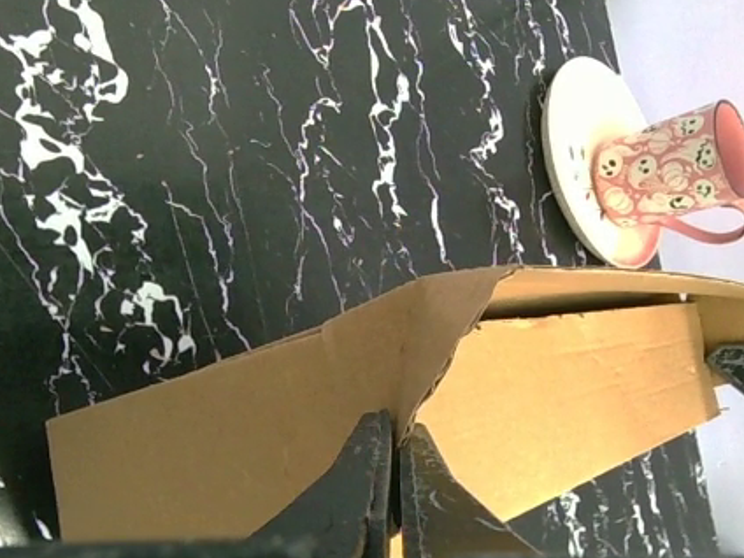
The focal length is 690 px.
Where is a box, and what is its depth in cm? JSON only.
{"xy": [541, 374], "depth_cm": 22.1}
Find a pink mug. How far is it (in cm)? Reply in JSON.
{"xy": [690, 164], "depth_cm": 57.6}
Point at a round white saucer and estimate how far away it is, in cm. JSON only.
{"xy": [592, 107], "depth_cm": 66.0}
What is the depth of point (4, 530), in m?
0.283
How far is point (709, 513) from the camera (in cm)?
74.5
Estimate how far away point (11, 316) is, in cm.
29.6
